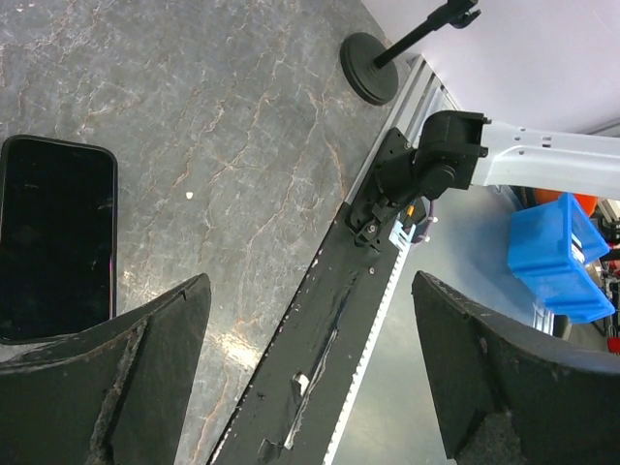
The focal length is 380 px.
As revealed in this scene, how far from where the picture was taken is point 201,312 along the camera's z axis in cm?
13.9

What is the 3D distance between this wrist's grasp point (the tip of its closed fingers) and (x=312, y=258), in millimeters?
289

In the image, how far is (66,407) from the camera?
0.210ft

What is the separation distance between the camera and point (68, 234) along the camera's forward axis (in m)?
0.282

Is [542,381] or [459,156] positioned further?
[459,156]

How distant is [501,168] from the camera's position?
0.406 metres

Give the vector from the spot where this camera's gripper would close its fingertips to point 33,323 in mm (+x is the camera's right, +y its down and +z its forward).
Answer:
(-192, 43, 108)

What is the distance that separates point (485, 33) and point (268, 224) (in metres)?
0.506

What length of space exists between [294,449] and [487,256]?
0.490 m

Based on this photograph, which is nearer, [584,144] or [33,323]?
[33,323]

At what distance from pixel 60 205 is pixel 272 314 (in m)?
0.210

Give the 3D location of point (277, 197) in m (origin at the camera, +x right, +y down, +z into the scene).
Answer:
(-0.042, -0.041, 0.424)

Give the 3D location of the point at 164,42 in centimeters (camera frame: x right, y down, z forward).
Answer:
(-15.1, -19.1, 37.5)

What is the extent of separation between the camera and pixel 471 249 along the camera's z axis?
2.152 feet

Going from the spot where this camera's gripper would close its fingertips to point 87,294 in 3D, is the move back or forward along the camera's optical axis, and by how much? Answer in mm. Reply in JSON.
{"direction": "forward", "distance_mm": 132}

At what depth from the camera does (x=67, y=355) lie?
0.242 feet

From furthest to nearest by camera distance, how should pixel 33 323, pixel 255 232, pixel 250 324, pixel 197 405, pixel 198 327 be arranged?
pixel 255 232
pixel 250 324
pixel 197 405
pixel 33 323
pixel 198 327

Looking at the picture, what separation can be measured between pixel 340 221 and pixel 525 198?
0.539 metres

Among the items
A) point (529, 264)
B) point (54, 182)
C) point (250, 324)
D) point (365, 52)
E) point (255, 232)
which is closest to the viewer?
point (54, 182)

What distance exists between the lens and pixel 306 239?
438mm

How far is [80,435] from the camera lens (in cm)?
6.9

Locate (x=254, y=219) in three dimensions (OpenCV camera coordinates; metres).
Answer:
(-0.064, -0.015, 0.399)

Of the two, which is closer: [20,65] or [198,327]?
[198,327]

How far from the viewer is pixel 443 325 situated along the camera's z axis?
11.4 centimetres

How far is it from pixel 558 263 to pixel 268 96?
22.02 inches

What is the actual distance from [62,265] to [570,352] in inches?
12.19

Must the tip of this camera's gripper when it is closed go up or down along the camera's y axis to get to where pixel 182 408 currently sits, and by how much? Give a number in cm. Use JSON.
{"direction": "down", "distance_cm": 3.6}
